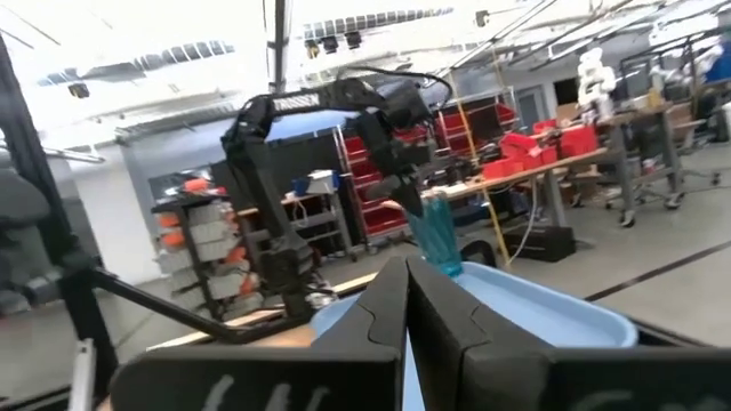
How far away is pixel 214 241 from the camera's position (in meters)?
2.671

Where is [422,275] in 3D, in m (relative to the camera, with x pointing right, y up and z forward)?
(0.013, -0.017, 0.089)

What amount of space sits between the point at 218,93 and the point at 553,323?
4.910m

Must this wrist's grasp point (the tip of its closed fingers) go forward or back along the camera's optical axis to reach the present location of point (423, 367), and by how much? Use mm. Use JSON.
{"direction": "back", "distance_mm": 26}

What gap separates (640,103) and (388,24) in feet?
8.473

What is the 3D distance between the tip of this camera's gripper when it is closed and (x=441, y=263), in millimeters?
640

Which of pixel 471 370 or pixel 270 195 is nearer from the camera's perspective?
pixel 471 370

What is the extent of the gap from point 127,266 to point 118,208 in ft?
2.472

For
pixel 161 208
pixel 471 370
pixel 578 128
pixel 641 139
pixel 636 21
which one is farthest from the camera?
pixel 636 21

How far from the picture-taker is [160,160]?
4.759 meters

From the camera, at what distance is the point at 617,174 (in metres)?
3.198

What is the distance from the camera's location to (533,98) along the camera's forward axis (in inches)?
198.96

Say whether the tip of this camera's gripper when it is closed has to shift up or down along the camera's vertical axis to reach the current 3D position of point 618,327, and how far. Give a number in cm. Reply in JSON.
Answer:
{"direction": "down", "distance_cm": 11.8}

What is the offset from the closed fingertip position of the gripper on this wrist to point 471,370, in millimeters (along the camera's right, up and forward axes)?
(5, -6, -54)

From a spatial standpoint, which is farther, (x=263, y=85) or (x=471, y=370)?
(x=263, y=85)

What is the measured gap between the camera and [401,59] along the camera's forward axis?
4.891 metres

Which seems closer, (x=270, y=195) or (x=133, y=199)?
(x=270, y=195)

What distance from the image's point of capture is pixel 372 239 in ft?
13.732

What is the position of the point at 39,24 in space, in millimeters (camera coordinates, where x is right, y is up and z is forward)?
(-2700, 1506, 3020)

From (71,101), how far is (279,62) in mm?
2239

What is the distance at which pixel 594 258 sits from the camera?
8.864 feet

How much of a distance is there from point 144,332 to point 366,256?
2230 millimetres

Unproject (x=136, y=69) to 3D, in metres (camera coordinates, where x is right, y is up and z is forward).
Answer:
(-2.369, 1.420, 3.760)

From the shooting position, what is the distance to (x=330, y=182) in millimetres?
4076

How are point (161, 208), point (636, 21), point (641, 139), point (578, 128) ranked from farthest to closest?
point (636, 21) → point (641, 139) → point (578, 128) → point (161, 208)

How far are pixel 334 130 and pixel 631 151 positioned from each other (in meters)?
2.890

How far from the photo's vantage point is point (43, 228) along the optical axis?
0.606 metres
